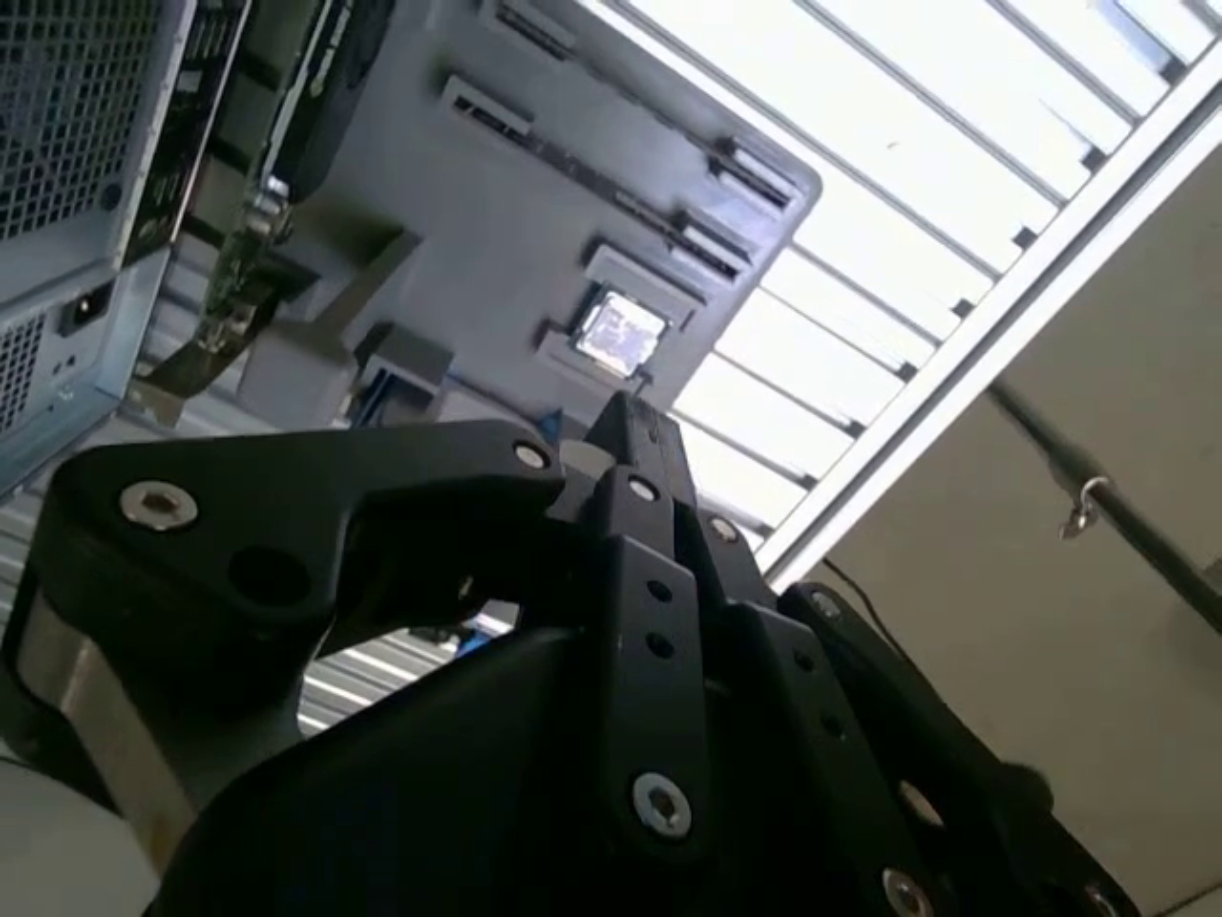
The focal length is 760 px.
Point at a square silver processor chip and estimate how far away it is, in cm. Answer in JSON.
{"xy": [621, 333], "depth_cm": 35.4}
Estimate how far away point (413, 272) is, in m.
0.35
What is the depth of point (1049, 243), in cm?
34.8
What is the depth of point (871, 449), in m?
0.41
